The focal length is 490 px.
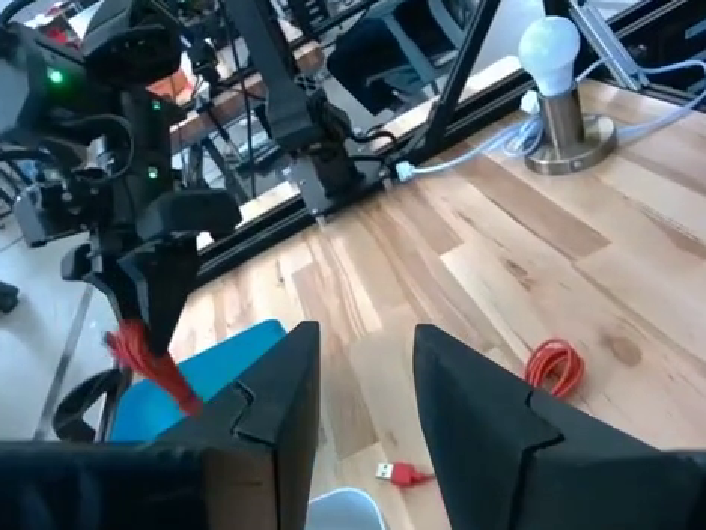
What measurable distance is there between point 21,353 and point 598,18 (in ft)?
11.181

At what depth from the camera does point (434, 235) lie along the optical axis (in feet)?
1.904

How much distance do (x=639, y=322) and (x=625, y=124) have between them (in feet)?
0.986

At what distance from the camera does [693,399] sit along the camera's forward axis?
33.4 cm

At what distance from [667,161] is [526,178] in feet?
0.456

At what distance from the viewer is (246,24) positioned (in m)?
0.578

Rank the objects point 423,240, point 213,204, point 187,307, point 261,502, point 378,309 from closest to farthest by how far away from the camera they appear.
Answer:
point 261,502 < point 213,204 < point 378,309 < point 423,240 < point 187,307

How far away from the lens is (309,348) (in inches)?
3.56

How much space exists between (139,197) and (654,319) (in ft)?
1.313

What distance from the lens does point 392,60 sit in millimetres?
2314

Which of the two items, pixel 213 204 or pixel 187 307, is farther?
pixel 187 307

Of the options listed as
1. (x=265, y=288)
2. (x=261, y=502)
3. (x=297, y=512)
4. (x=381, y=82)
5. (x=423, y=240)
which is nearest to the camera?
(x=261, y=502)

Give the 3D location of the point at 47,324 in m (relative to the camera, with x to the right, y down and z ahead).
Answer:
(-1.997, 0.388, 3.054)

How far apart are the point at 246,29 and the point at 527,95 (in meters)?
0.370

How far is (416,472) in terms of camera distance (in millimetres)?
372

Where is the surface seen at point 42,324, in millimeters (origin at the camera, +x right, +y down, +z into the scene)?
(-2050, 393, 3086)

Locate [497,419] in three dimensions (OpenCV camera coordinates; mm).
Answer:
(20, 21, 67)

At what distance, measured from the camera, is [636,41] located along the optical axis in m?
0.708

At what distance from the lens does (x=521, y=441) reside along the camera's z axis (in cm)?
6.1

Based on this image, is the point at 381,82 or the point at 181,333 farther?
the point at 381,82

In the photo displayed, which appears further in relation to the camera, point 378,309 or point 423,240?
point 423,240

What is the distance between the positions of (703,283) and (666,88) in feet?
1.074

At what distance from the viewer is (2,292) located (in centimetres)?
342.2
